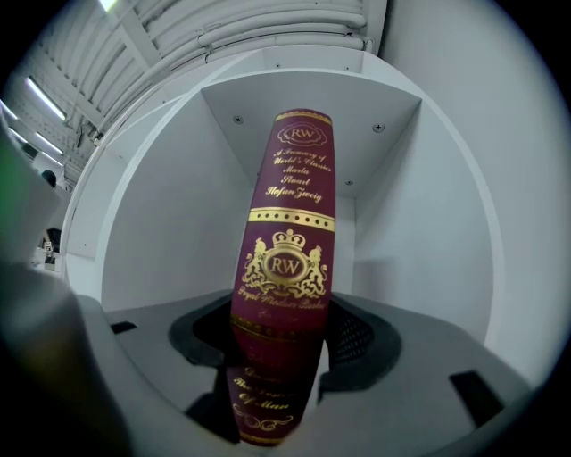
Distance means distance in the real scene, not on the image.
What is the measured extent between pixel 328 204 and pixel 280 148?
43 millimetres

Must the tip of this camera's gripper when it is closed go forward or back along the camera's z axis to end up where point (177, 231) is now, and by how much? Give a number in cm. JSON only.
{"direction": "forward", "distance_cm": 2.3}

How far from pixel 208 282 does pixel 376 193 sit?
31.1 centimetres

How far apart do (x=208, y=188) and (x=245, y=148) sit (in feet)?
0.305

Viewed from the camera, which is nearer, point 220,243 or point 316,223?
point 316,223

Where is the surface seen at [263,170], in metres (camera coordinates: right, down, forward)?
(-0.013, -0.033, 0.073)

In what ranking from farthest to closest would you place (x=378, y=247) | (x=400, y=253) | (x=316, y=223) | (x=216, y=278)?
(x=216, y=278)
(x=378, y=247)
(x=400, y=253)
(x=316, y=223)

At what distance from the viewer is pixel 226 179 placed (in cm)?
20.9

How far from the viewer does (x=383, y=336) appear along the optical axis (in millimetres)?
35

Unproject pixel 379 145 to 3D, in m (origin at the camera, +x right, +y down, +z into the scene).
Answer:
(0.129, -0.112, 0.146)

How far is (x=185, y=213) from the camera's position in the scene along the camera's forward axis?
0.449 ft

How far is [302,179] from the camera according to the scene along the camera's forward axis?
66 millimetres

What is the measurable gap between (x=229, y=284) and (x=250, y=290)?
25.3 centimetres

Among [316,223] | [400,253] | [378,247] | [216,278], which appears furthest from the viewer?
[216,278]

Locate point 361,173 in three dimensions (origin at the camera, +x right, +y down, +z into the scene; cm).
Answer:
(13.3, -9.3, 20.8)

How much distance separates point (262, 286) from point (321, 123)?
10.9 centimetres

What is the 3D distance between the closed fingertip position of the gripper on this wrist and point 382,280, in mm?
141

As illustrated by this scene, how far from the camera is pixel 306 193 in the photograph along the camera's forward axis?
0.064 m

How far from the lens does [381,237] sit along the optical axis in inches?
6.62

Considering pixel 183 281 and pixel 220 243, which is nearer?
pixel 183 281

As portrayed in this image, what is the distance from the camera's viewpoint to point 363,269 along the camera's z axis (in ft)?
0.678

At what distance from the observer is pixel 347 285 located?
0.798 feet

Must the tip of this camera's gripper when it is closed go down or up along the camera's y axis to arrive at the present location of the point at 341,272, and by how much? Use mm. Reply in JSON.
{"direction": "down", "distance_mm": 39}

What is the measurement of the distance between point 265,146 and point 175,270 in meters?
0.214

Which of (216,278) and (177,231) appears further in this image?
(216,278)

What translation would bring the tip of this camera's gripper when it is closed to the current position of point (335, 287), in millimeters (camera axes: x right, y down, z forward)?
(106, 69, 141)

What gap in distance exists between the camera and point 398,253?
0.417 feet
